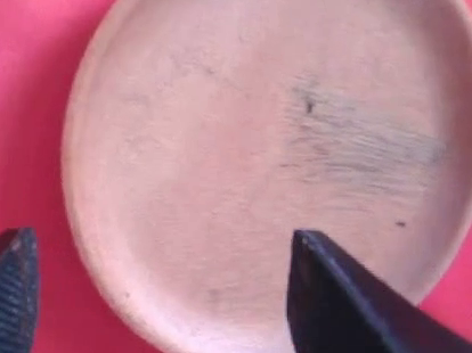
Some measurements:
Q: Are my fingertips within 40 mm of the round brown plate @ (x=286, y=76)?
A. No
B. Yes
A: A
